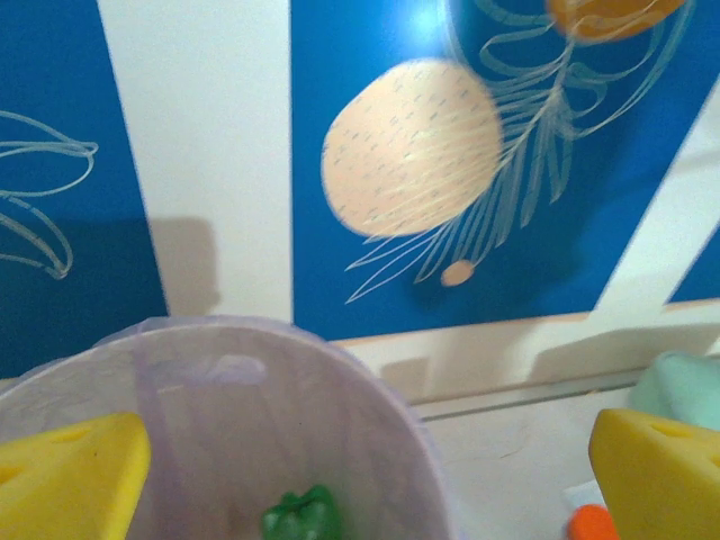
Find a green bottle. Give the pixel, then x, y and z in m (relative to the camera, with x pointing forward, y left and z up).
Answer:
[302, 520], at (0.339, 0.045, -0.194)

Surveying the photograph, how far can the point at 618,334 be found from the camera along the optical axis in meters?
0.655

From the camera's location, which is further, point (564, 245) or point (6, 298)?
point (564, 245)

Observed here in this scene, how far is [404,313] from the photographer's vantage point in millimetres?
524

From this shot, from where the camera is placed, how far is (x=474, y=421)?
603mm

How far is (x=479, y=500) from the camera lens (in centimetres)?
51.7

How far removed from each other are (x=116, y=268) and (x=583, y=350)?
62.5 cm

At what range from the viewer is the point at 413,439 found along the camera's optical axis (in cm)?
24.3

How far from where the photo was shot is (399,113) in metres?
0.375

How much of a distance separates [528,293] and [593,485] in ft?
0.811

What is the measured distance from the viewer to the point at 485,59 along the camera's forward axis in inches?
14.36

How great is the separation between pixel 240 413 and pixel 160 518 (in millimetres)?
129

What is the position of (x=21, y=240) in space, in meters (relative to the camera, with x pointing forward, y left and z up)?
(0.363, 0.281, 0.024)

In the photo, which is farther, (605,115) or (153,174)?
(605,115)

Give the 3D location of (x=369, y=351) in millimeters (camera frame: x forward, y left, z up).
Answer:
(551, -11, -102)

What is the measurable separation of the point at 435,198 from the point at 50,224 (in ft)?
1.117

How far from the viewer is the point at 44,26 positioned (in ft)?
0.929

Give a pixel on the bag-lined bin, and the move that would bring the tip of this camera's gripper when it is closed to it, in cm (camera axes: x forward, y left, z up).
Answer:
(225, 405), offset (23.7, 10.3, -6.7)

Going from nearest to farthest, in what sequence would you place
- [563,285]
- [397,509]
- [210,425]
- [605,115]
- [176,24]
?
1. [397,509]
2. [176,24]
3. [210,425]
4. [605,115]
5. [563,285]
